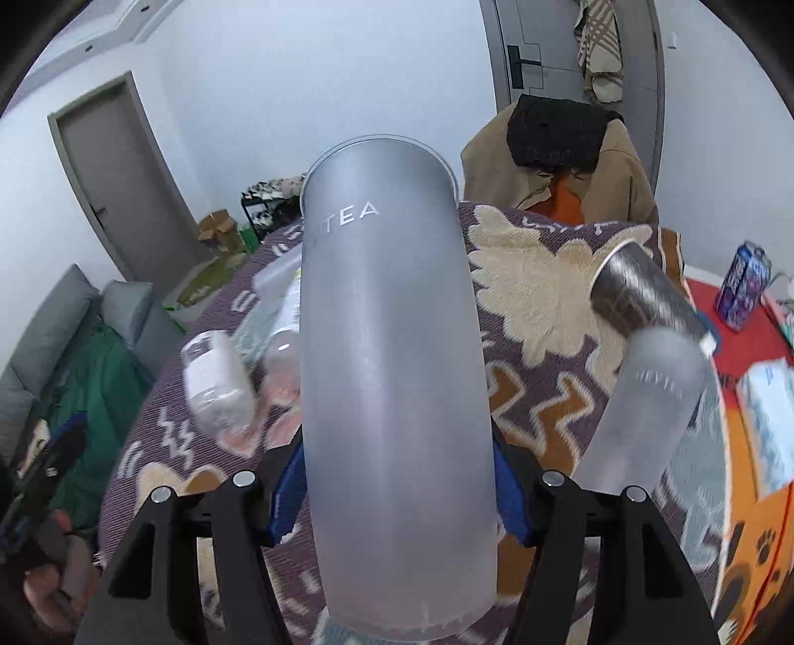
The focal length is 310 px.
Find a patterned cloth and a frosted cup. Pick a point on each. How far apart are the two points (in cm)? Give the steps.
Patterned cloth: pixel (552, 356), depth ≈ 26.1 cm
Frosted cup: pixel (398, 444), depth ≈ 7.8 cm
Difference in the image plane ≈ 14.7 cm
Depth difference = 26.1 − 7.8 = 18.3 cm
Total distance = √(difference in the image plane² + depth difference²) = √(14.7² + 18.3²) = 23.5 cm
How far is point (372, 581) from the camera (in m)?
0.066
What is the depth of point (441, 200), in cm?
11.5
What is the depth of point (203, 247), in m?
2.330
